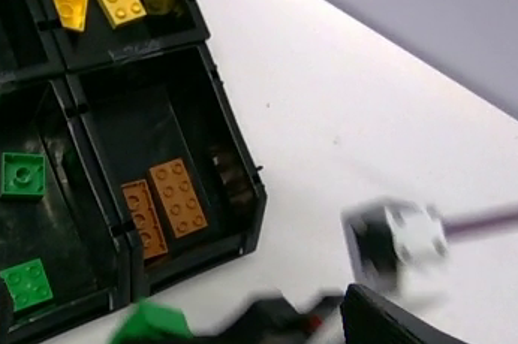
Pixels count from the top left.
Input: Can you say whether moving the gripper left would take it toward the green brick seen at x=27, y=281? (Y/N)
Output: Y
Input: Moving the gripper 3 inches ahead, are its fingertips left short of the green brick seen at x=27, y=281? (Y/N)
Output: Y
